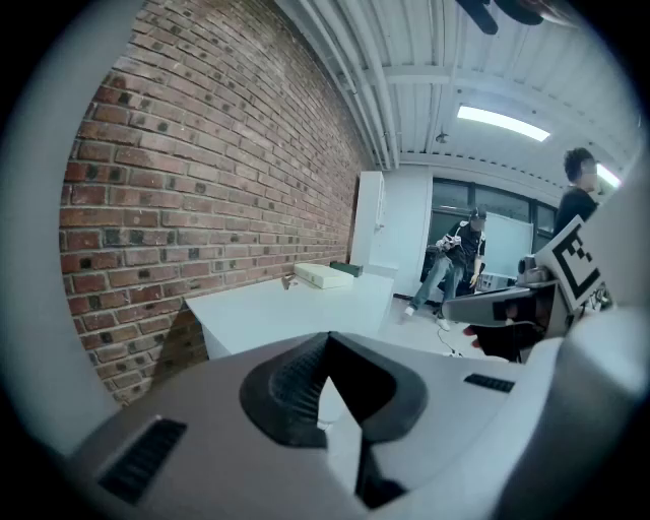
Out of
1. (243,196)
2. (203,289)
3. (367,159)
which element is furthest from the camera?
(367,159)

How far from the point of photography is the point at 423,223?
252.0cm

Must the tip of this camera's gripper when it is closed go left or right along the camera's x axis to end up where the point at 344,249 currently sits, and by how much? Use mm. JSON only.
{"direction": "right", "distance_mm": 224}

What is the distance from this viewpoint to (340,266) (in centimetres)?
118.6

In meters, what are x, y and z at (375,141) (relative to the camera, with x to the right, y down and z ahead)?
(0.711, -1.708, 1.833)

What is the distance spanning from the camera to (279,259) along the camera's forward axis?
2.894 feet

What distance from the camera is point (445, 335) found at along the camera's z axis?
1.553 meters

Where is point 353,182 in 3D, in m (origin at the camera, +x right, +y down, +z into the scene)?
(0.346, -0.958, 1.755)

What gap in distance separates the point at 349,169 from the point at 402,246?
1756 mm

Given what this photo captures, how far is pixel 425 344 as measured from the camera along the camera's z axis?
140.9 centimetres

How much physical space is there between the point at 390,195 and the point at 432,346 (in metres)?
2.542

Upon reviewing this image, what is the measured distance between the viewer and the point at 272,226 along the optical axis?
78.5cm

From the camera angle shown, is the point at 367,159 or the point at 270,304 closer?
the point at 270,304

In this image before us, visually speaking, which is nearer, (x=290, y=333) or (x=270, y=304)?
(x=290, y=333)

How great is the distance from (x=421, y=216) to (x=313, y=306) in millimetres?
2836

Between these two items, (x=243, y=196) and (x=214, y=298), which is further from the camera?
(x=243, y=196)

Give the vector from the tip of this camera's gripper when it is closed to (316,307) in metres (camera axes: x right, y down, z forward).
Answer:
(-0.045, 0.131, 0.468)

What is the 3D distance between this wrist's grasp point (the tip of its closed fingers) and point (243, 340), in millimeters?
335

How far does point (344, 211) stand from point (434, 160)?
7.561 ft

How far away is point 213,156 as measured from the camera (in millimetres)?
429

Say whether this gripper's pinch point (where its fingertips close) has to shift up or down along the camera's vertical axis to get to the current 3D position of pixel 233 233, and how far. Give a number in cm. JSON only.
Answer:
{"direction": "up", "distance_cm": 16.7}

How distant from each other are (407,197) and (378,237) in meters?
0.967

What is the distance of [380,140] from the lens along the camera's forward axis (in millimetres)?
1747

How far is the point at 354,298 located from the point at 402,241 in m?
2.377

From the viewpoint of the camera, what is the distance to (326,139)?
105.3cm

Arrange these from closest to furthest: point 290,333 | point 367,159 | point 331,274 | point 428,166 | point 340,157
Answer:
point 290,333, point 331,274, point 340,157, point 367,159, point 428,166

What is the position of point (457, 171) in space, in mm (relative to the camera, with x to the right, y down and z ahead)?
(2476, -1674, 2112)
